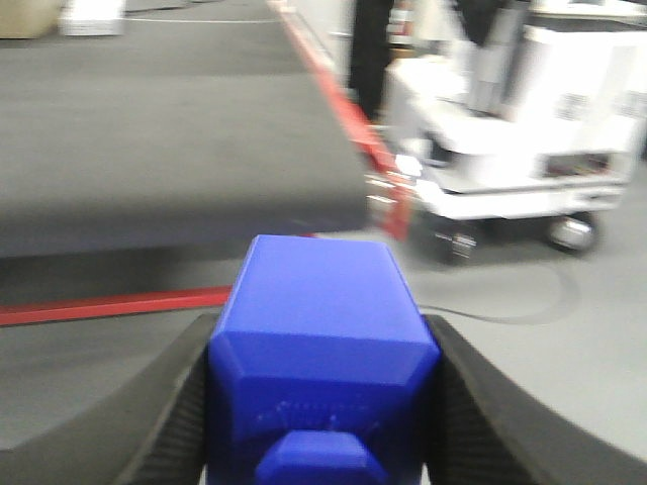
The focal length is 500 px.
Tell me which of the spot at (x=83, y=15) and the spot at (x=285, y=222) is more distant from the lens. I'd go with the spot at (x=83, y=15).
Which is nearer in depth, the spot at (x=605, y=390) or the spot at (x=51, y=163)? Going with the spot at (x=51, y=163).
Along the viewing direction, how far away is the spot at (x=533, y=435)? Approximately 7.0 cm.
Work out how far the spot at (x=559, y=378) is from the camera's viewpoint. Maybe 145.9 cm.
Depth of the spot at (x=125, y=71) from the viewer? Somewhere near 113.1 cm.
Tell me how far it is between the spot at (x=51, y=163) and the spot at (x=605, y=390). They're about 148.7 cm apart.
